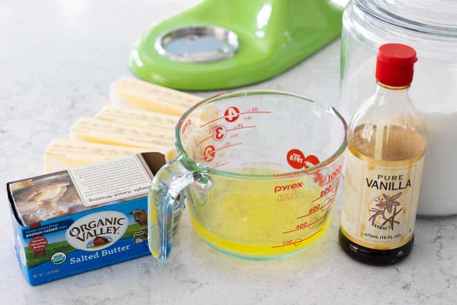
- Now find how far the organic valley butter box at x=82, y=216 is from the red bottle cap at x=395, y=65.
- 28.4 cm
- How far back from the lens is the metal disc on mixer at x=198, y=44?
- 124.9 cm
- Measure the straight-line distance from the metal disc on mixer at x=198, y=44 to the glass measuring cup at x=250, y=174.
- 36.6 cm
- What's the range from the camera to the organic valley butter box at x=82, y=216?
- 89.3 cm
